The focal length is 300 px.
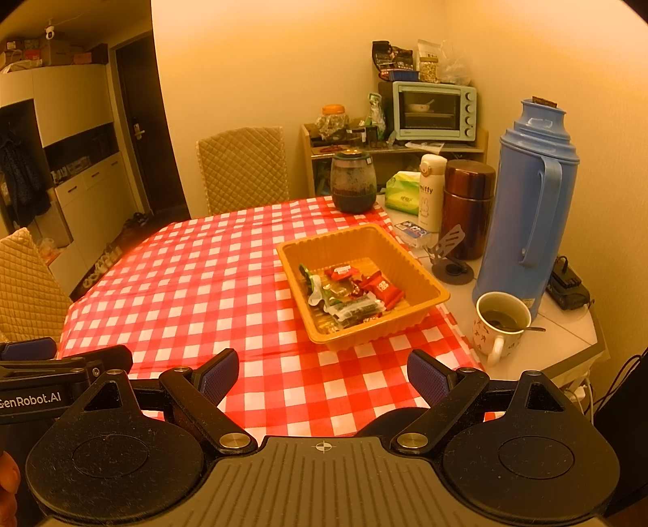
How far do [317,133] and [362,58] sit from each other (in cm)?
51.6

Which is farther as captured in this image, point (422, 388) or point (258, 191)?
point (258, 191)

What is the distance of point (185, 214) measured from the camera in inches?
116.25

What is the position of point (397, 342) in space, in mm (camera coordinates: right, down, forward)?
(113, 93, 441)

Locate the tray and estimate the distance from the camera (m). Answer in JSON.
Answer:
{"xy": [417, 280], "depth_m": 0.478}

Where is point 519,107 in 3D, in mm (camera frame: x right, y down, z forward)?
(820, -720, 909)

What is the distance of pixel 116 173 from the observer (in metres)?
2.497

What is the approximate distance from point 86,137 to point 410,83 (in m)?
2.881

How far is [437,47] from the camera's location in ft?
3.847

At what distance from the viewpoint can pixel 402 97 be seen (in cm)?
117.8

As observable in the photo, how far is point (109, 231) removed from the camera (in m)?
2.393

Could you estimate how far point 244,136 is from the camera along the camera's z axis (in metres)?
1.294

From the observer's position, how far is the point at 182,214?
2.959 meters

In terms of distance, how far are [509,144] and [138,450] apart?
1.473ft

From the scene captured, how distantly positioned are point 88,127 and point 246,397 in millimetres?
3063

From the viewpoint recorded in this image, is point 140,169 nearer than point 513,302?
No

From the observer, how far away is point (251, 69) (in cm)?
127.0

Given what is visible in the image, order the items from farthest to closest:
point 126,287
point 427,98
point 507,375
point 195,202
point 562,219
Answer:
point 195,202, point 427,98, point 126,287, point 507,375, point 562,219
